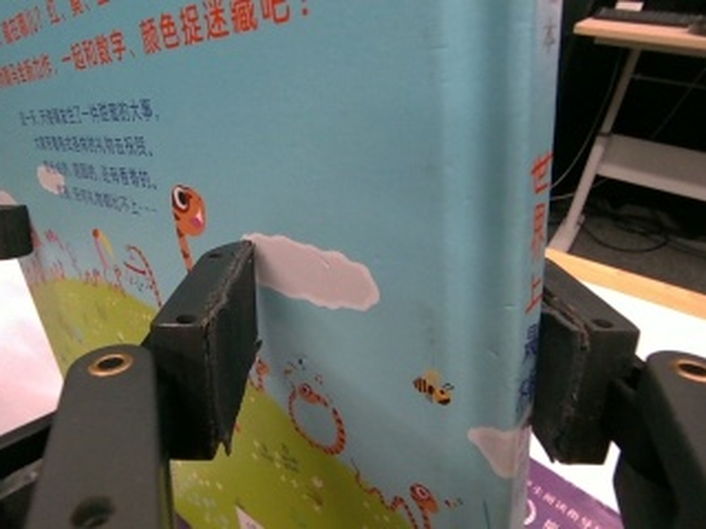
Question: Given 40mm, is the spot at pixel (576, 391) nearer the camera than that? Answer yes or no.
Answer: No.

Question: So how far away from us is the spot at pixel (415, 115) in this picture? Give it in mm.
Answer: Roughly 66mm.

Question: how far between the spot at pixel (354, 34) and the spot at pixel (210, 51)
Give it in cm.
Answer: Around 3.4cm, point to point.

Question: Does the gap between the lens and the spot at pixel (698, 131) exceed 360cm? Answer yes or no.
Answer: No.

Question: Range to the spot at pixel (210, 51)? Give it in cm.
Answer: It's 8.8cm away.

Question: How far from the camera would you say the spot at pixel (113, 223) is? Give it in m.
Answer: It's about 0.162m away.

